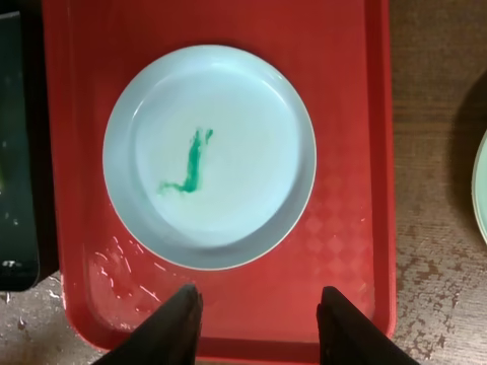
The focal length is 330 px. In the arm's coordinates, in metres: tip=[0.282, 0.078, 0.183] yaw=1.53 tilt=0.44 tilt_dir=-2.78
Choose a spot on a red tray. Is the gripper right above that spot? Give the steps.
Red tray: at (351, 264)
Spot straight below the gripper: (297, 220)
Gap right in the image ≈ 0.045 m
Gap up in the image ≈ -0.037 m
Image right, in the arm's axes = (cos(yaw), sin(yaw)) = (cos(1.53), sin(1.53)) = (0.041, 0.999)
Image up, in the arm's axes = (-sin(yaw), cos(yaw)) = (-0.999, 0.041)
Move = gap right * image right + gap up * image up = 0.045 * (0.041, 0.999) + (-0.037) * (-0.999, 0.041) = (0.039, 0.043) m
New position = tip + move = (0.282, 0.078) + (0.039, 0.043) = (0.321, 0.121) m
Length of the move = sqrt(0.039^2 + 0.043^2) = 0.058 m
Lined up (within 0.02 m)? 0.058 >= 0.02, so no
